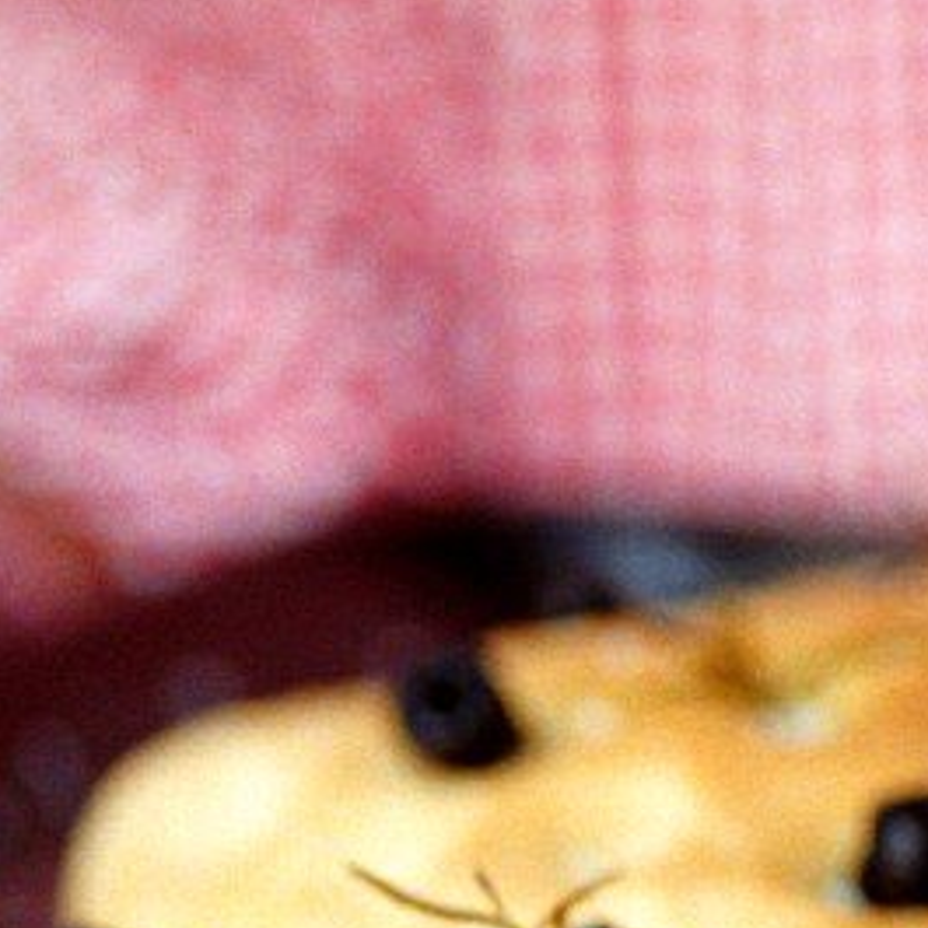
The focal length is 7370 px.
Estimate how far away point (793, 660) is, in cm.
107.2
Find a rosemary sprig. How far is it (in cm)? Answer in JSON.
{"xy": [492, 915], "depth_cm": 91.1}
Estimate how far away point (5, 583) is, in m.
1.187
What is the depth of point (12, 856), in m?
1.071
